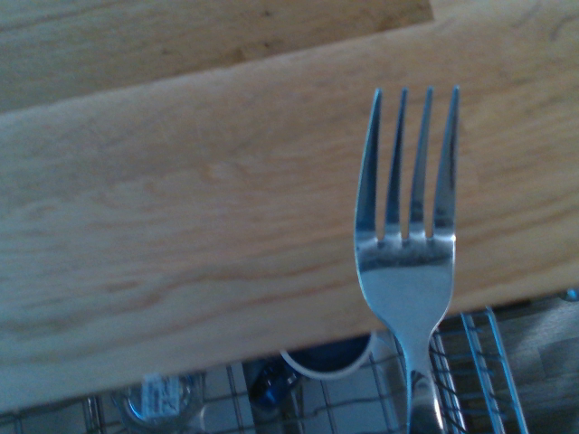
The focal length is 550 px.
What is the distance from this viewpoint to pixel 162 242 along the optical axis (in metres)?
0.262

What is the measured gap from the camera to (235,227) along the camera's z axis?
26.3cm

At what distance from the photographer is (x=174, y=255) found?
26.1cm
